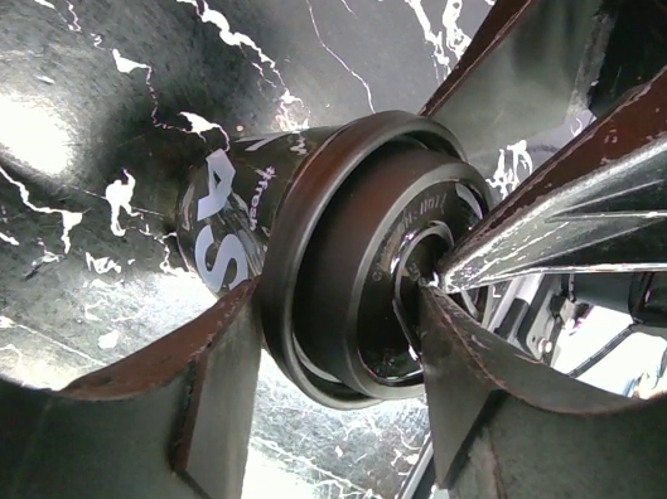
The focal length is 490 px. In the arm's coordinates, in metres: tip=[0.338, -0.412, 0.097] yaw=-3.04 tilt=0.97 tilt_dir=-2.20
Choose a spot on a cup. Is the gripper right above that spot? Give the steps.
Cup: pixel (324, 241)
Spot straight below the gripper: (343, 295)
Gap right in the picture ≈ -0.021 m
Gap up in the picture ≈ 0.022 m
Picture right, in the arm's axes = (cos(yaw), sin(yaw)) = (cos(-3.04), sin(-3.04)) = (-0.995, -0.101)
Picture up, in the arm's axes = (-sin(yaw), cos(yaw)) = (0.101, -0.995)
Move = gap right * picture right + gap up * picture up = -0.021 * (-0.995, -0.101) + 0.022 * (0.101, -0.995) = (0.023, -0.020) m
New position = tip + move = (0.338, -0.412) + (0.023, -0.020) = (0.361, -0.432) m
Distance to move = sqrt(0.023^2 + (-0.020)^2) = 0.030 m
Lined up (within 0.02 m)? 0.030 >= 0.02, so no
